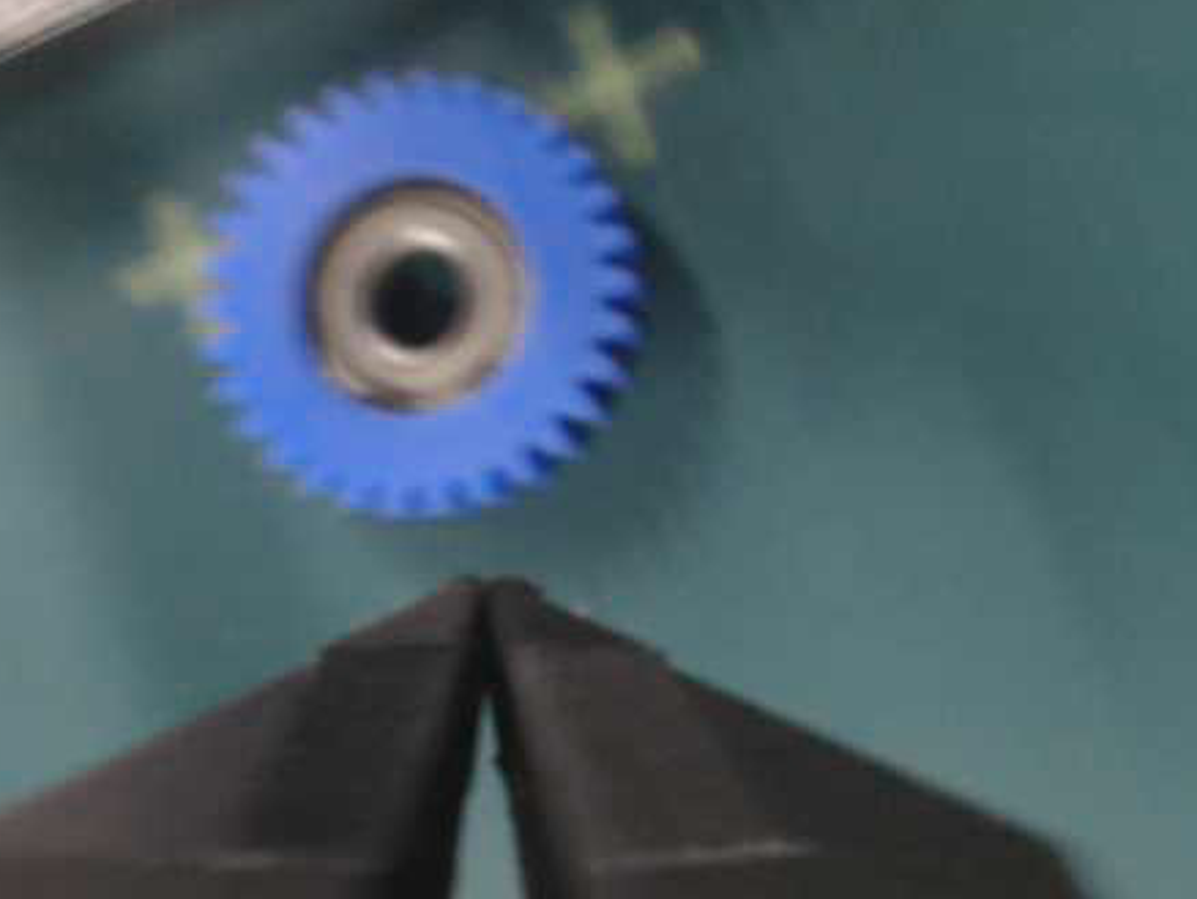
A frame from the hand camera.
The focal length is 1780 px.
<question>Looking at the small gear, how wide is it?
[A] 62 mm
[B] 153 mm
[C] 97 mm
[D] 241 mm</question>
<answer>[A]</answer>
